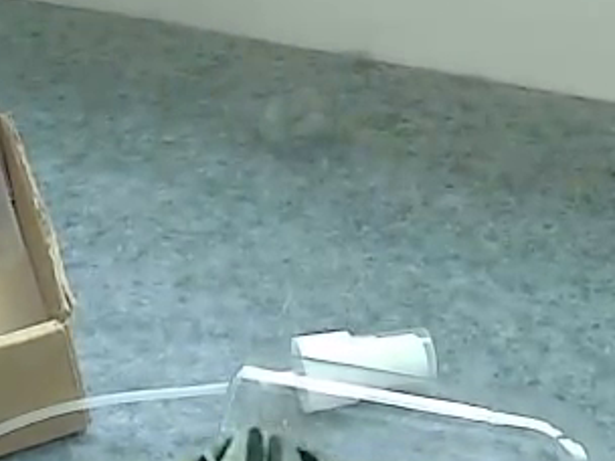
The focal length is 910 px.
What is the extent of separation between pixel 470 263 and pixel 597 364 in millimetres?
65

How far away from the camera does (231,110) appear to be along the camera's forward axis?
440 millimetres

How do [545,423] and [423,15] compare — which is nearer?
[545,423]

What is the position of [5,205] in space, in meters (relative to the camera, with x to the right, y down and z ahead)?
(-0.085, -0.007, 0.261)

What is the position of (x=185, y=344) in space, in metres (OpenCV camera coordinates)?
(-0.040, 0.038, 0.299)

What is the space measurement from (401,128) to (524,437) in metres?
0.19

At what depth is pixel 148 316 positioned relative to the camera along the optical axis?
0.31m

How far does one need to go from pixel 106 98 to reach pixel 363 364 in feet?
0.81

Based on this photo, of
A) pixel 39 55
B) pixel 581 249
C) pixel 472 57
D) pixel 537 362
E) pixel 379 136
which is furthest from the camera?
pixel 39 55

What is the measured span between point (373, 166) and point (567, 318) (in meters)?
0.12

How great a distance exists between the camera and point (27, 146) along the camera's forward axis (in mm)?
419

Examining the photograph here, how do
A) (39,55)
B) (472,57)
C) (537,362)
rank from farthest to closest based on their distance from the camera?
(39,55)
(472,57)
(537,362)

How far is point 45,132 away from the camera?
43.0 cm

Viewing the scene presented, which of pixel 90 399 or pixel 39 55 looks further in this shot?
pixel 39 55

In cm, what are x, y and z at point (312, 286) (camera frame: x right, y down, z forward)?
(0.2, 2.0, 32.2)

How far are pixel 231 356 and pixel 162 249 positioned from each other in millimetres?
69

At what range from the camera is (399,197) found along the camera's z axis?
369 millimetres

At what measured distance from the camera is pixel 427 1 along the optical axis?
0.46m

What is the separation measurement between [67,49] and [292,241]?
232 millimetres

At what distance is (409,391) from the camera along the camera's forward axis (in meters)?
0.28

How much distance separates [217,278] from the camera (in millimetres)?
329

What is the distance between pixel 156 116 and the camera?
17.30 inches
